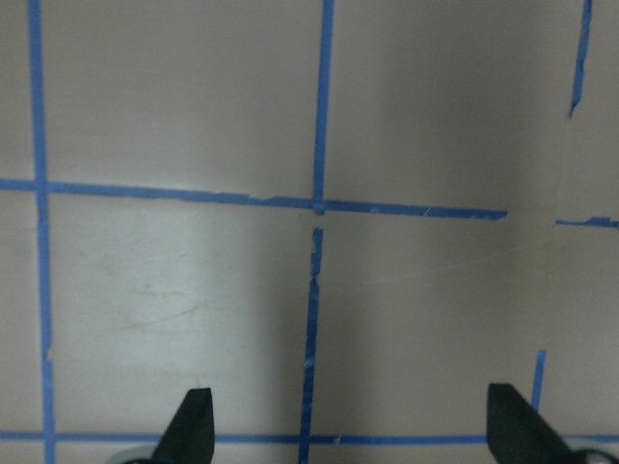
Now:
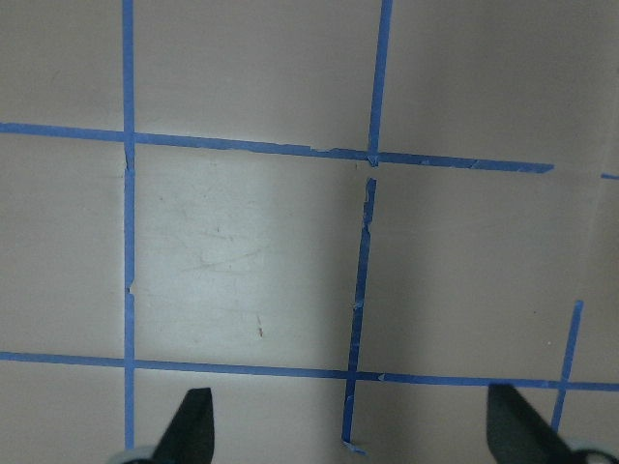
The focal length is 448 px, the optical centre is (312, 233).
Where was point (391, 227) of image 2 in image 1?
[340, 279]
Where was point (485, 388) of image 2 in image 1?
[444, 445]
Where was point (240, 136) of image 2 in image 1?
[170, 184]
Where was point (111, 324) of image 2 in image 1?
[27, 394]
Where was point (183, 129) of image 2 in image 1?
[105, 176]
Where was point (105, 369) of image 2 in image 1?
[22, 445]
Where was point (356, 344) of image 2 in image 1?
[306, 405]
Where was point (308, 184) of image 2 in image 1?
[248, 234]
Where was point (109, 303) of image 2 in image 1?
[24, 371]
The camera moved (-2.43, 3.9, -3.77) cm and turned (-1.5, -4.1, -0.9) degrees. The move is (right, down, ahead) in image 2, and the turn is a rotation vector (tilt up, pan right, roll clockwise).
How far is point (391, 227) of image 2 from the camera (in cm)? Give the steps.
Same point in image 1: (340, 279)
Lens distortion: small
Without the rotation = (340, 279) rotated by (1.5, 4.1, 0.9) degrees = (372, 268)
Shift in y = 268 - 227 = 41 px
Pixels from centre = 268 - 233 = 35 px
Depth = (focal length * move down - pixels from centre * move ahead) / shift = (448 * 3.9 - 35 * (-3.77)) / 41 = (1747.2 - (-131.95)) / 41 = 1879.15 / 41 = 45.8 cm
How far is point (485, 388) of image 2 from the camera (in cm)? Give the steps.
Same point in image 1: (444, 445)
Lens distortion: small
Without the rotation = (444, 445) rotated by (1.5, 4.1, 0.9) degrees = (474, 438)
Shift in y = 438 - 388 = 50 px
Pixels from centre = 438 - 233 = 205 px
Depth = (focal length * move down - pixels from centre * move ahead) / shift = (448 * 3.9 - 205 * (-3.77)) / 50 = (1747.2 - (-772.85)) / 50 = 2520.05 / 50 = 50.4 cm
